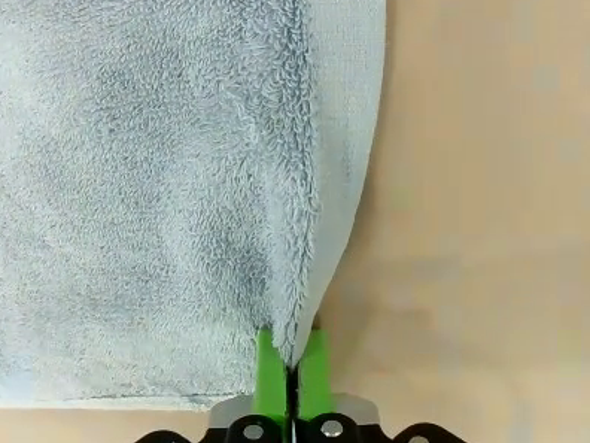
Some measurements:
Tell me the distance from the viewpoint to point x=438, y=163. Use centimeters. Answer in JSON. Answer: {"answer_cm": 13}
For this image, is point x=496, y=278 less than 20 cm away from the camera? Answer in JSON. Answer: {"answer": true}
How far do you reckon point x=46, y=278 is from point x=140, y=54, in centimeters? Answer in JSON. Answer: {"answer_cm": 7}
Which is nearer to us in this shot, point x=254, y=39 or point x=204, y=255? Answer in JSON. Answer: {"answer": "point x=254, y=39"}
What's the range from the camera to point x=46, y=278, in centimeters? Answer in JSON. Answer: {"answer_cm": 15}
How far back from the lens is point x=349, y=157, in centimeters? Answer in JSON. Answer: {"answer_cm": 13}
